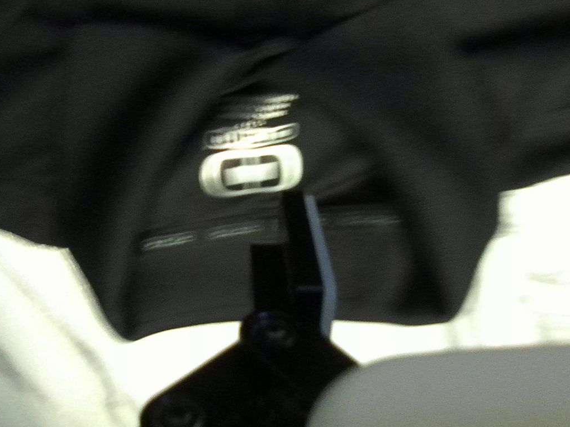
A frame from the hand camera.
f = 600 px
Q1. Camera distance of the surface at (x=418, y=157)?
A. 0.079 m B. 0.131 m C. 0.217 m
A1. C.

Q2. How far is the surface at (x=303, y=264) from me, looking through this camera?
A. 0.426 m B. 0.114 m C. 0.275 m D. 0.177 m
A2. B.

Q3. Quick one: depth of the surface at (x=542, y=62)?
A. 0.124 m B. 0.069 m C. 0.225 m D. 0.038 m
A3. C.

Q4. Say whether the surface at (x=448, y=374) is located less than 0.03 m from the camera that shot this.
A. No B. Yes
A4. A.

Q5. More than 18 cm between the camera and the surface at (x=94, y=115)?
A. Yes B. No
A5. A.

